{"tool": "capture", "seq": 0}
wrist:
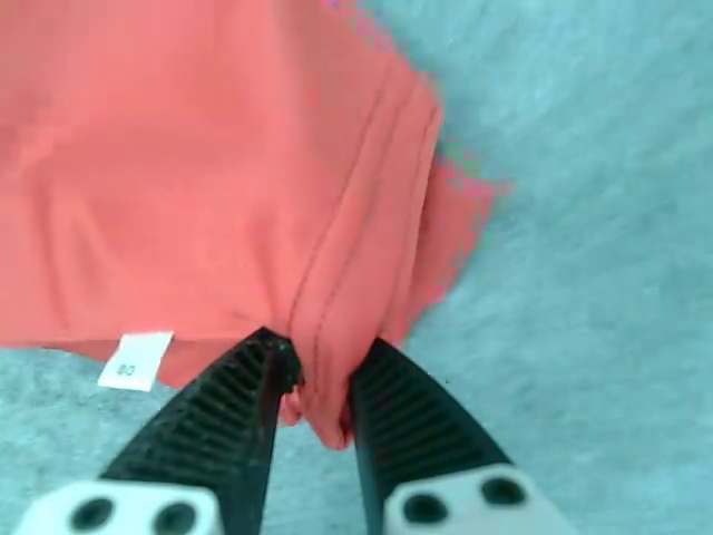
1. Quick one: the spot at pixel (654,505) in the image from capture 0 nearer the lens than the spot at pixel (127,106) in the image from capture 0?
No
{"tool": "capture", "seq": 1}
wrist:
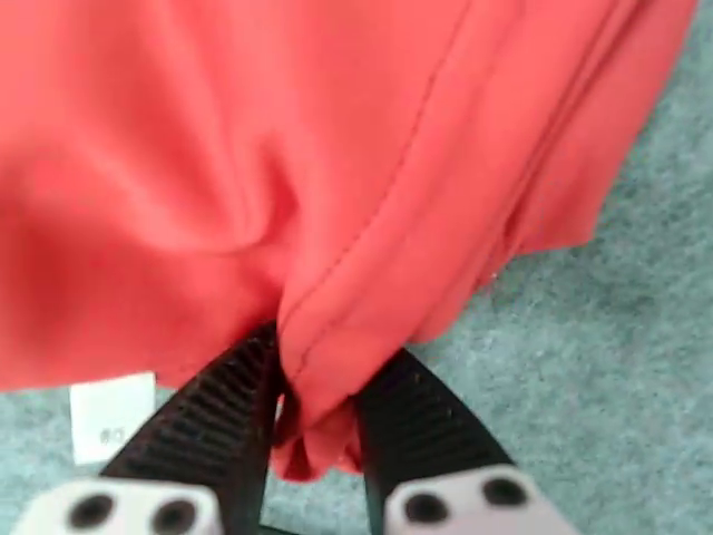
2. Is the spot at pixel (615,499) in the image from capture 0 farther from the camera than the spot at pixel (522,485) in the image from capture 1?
Yes
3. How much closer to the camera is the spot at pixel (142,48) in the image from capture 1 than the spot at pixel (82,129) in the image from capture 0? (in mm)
81 mm
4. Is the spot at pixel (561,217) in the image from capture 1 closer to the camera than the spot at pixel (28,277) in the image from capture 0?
Yes
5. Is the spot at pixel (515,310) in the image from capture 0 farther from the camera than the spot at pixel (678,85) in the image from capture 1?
Yes
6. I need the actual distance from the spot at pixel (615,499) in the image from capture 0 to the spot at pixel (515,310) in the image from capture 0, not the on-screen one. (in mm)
123 mm
